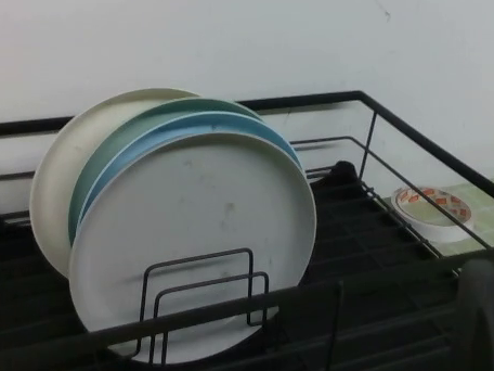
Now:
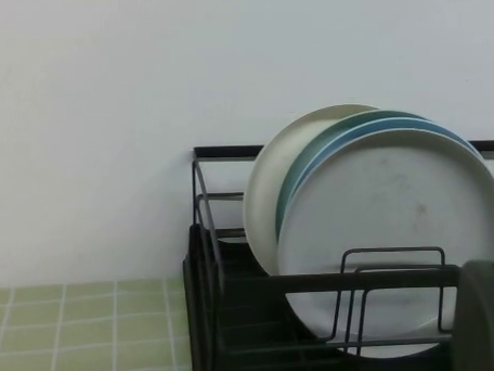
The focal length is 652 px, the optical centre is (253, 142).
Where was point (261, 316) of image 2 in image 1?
[60, 323]
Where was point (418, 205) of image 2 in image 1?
[227, 201]
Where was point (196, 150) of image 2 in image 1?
out of view
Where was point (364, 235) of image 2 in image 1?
[170, 239]
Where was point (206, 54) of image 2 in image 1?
out of view
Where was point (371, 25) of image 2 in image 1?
out of view
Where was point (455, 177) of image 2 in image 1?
[265, 170]
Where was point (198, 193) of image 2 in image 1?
out of view
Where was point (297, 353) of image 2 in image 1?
out of view
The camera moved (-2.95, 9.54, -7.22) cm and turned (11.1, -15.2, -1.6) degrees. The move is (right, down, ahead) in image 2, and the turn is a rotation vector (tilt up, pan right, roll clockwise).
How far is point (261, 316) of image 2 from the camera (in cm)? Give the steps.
Match in image 1: (60, 323)
Lens distortion: small
Corrected for the turn = (60, 323) rotated by (-11.1, 15.2, 1.6) degrees = (225, 454)
Parallax in y = 454 - 316 = 138 px
Pixels from centre = 454 - 142 = 312 px
Depth = (focal length × move down - pixels from centre × move ahead) / parallax = (652 × 9.54 - 312 × (-7.22)) / 138 = (6220.08 - (-2252.64)) / 138 = 8472.72 / 138 = 61.4 cm
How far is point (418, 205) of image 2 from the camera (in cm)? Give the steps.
Match in image 1: (227, 201)
Lens distortion: small
Corrected for the turn = (227, 201) rotated by (-11.1, 15.2, 1.6) degrees = (402, 338)
Parallax in y = 338 - 205 = 133 px
Pixels from centre = 338 - 142 = 196 px
Depth = (focal length × move down - pixels from centre × move ahead) / parallax = (652 × 9.54 - 196 × (-7.22)) / 133 = (6220.08 - (-1415.12)) / 133 = 7635.2 / 133 = 57.4 cm
